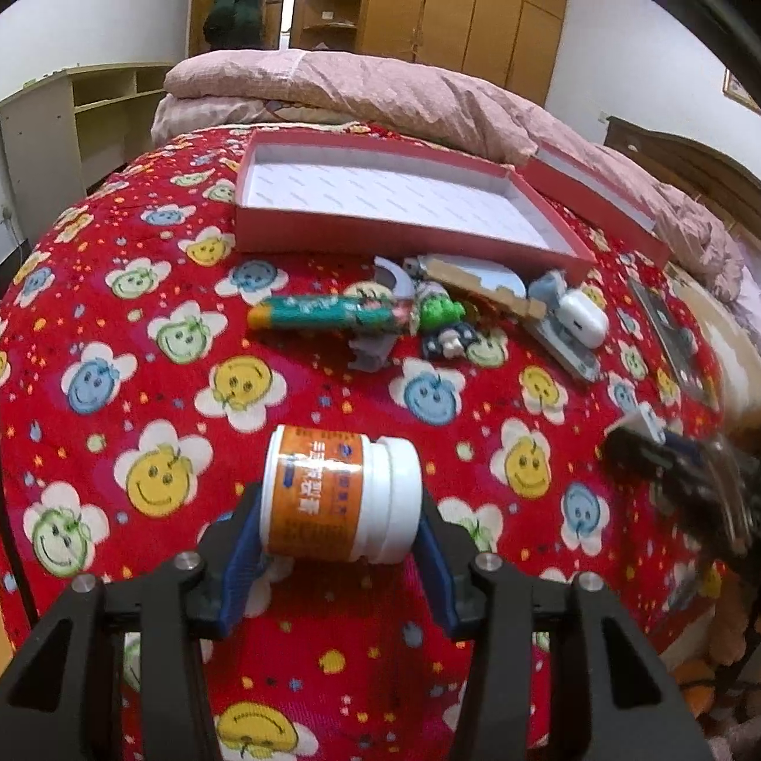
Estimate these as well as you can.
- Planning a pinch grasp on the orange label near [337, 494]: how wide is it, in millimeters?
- 22 millimeters
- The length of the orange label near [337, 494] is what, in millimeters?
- 36 millimeters
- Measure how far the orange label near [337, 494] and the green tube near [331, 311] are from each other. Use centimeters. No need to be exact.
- 9 centimeters
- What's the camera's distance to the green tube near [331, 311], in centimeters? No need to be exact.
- 16 centimeters
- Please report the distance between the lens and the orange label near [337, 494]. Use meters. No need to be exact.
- 0.09 meters
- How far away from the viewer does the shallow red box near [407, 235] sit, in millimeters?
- 196 millimeters
